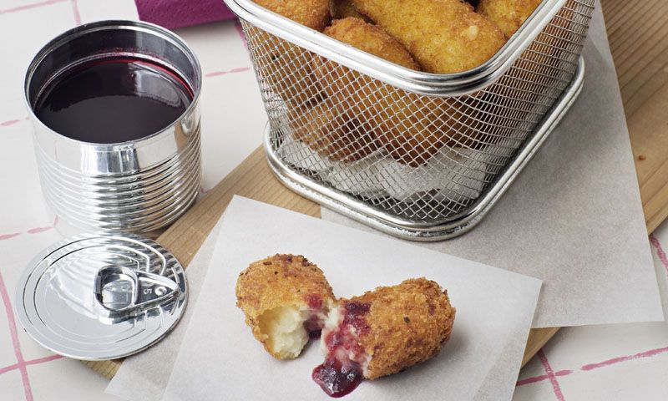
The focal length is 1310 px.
(1) Which is closest to the camera between the croquette with cheese filling @ (383, 332) and the spot at (629, 93)?
Solution: The croquette with cheese filling @ (383, 332)
(2) What's the camera depth reading for the ribbed metal can @ (128, 164)? A rough figure will do.
Solution: Around 521 mm
(3) Looking at this photo, what's the depth of the spot at (203, 241)? A rough figure will do.
Solution: Around 548 mm
(4) So which is further, the spot at (216, 161) or the spot at (377, 116)?
Solution: The spot at (216, 161)
(5) Based on this photo, what's the distance between the ribbed metal can @ (128, 164) and the croquette with cheese filling @ (383, 332)? A rough figure will do.
Solution: Around 123 mm
